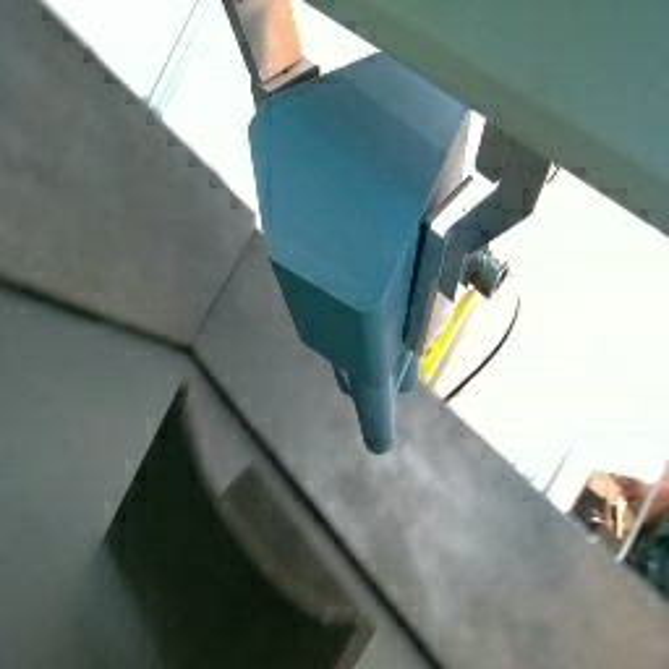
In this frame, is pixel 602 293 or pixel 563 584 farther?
pixel 602 293

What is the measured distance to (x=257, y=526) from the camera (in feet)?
0.908

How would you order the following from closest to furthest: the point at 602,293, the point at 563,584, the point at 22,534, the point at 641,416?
the point at 22,534 < the point at 563,584 < the point at 641,416 < the point at 602,293

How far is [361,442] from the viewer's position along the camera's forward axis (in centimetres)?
45.4

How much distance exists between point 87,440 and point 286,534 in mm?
136

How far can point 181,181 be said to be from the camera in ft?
1.677

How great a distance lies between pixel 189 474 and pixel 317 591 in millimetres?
110

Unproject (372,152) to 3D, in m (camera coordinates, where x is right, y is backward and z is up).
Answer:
(0.014, -0.121, 0.041)

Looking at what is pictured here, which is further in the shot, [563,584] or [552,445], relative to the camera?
[552,445]

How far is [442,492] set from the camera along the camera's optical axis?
1.419 feet

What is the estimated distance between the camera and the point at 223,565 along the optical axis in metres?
0.182

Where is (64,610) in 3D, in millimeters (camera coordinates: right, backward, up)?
(-110, -170, -86)

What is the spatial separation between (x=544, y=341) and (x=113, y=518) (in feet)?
1.802

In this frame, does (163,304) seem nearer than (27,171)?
No

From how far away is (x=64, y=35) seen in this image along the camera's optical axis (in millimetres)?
385

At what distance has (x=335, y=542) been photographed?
39.8 cm

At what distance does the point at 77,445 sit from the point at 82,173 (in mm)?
231

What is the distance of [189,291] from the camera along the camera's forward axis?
20.03 inches

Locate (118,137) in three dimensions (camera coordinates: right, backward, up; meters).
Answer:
(-0.220, -0.430, 0.159)

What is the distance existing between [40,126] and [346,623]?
39.4cm

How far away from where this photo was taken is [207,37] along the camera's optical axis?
930mm

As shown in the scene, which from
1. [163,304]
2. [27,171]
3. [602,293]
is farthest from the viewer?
[602,293]

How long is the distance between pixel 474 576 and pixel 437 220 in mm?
356
